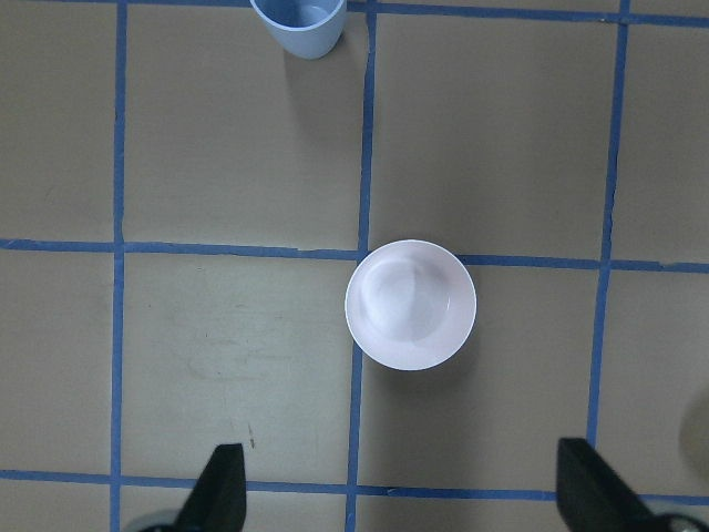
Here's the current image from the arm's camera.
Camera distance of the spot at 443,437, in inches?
Looks like 20.3 inches.
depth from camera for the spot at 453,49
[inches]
It's about 19.3 inches away.
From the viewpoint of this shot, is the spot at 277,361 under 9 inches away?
no
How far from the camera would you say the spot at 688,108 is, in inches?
Looks like 19.5 inches.
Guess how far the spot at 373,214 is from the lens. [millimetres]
That's 501 millimetres.
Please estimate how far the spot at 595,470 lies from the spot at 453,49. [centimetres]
Best guess: 45.0 centimetres.
